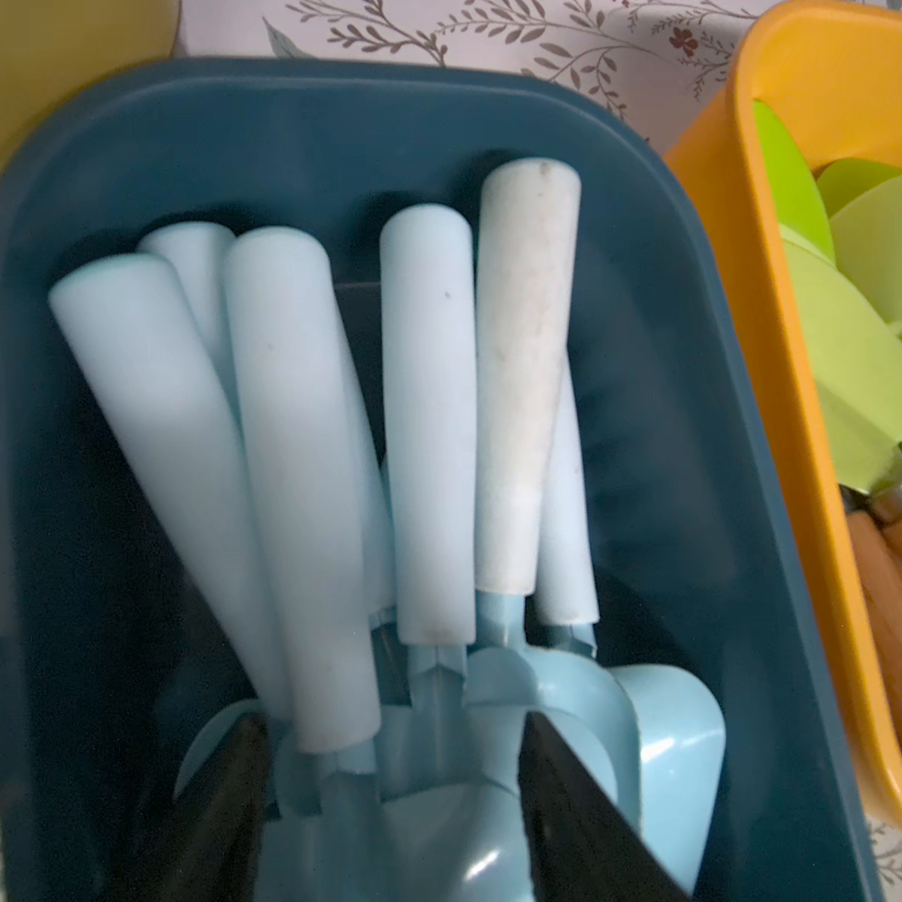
How far in front of the tool tip does the blue storage box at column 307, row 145 sit along the gripper's pointing direction, ignoring sideways offset?
Options: 38 mm | 80 mm
80 mm
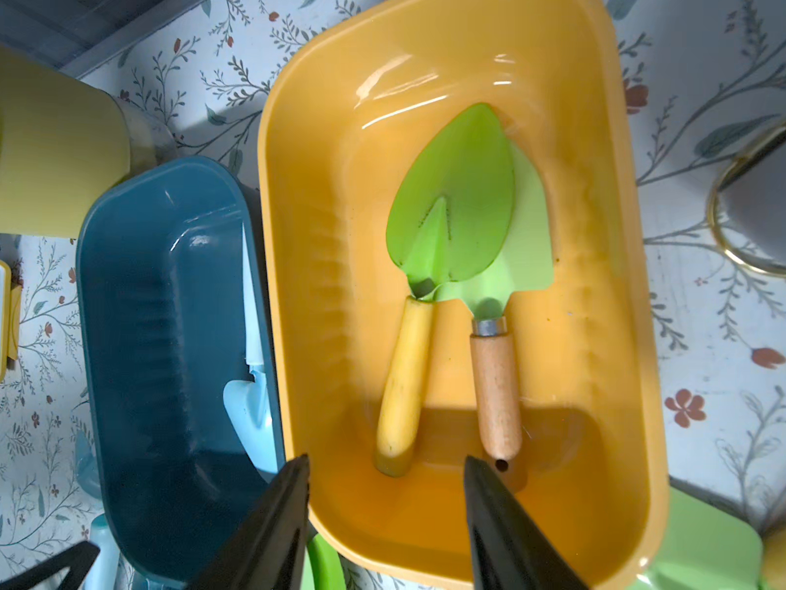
How far in front of the tool tip does the brown handle at column 493, row 349 sit along the gripper's pointing direction, ignoring sideways offset?
Options: 80 mm | 49 mm
80 mm
